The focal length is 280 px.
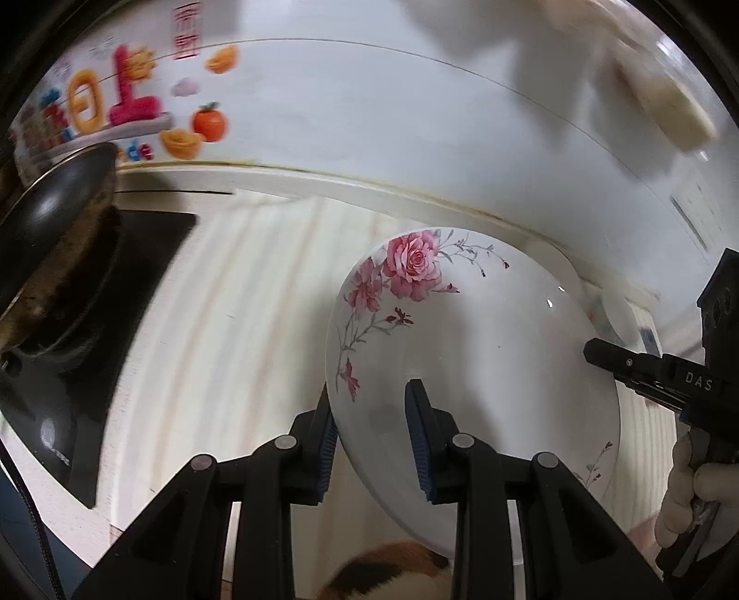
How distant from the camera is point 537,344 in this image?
0.194 meters

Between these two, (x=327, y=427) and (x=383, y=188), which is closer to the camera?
(x=327, y=427)

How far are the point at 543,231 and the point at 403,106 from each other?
0.954 feet

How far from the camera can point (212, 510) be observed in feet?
0.169

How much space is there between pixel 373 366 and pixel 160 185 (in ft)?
1.484

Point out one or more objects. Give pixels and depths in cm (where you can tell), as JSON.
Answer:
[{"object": "striped counter", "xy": [231, 323], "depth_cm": 28.1}, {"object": "dark wok", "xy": [51, 222]}, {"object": "black stove", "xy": [102, 323]}, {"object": "white tiled wall", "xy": [370, 106], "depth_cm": 25.9}]

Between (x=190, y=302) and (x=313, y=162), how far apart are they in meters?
0.234

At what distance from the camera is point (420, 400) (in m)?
0.104

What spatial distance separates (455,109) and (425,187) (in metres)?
0.121

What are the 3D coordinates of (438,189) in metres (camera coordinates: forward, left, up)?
(0.353, -0.091, 0.169)

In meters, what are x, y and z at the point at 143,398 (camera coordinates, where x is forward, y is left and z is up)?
(0.216, 0.240, -0.091)

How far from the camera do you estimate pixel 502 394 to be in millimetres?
178

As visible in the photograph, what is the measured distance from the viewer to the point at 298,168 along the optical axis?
33.9cm

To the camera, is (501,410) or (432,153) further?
(432,153)

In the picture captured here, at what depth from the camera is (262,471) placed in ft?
0.204

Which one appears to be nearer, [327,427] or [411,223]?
[327,427]

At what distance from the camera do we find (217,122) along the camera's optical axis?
0.267 metres

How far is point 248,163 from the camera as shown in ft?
1.079
